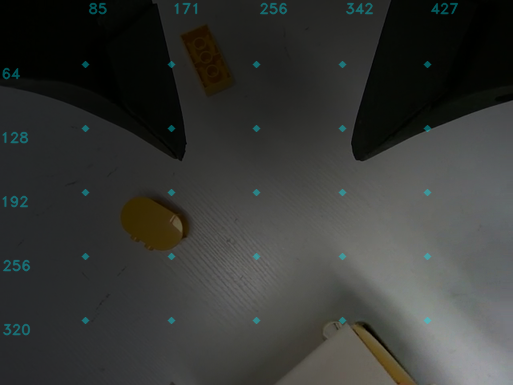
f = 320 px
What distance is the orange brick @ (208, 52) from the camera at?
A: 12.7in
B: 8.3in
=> A
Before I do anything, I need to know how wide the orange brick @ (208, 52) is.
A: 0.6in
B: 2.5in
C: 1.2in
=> C
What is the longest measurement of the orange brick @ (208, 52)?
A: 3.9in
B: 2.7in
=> B
